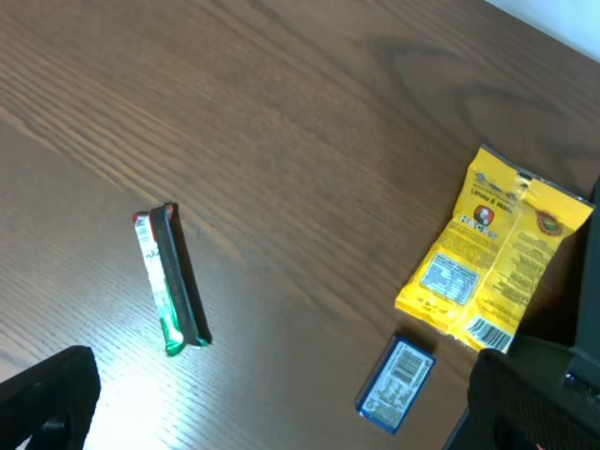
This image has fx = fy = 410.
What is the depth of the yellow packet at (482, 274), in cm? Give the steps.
Real span ≈ 16.5 cm
Edges: (450, 334), (537, 176)
Apparent span = √((537 − 450)² + (334 − 176)²) = 180 px
Distance = focal length × real span ÷ apparent span = 410 × 16.5 ÷ 180 = 37.6 cm
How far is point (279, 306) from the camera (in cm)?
38.4
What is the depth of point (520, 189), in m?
0.37
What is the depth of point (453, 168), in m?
0.39
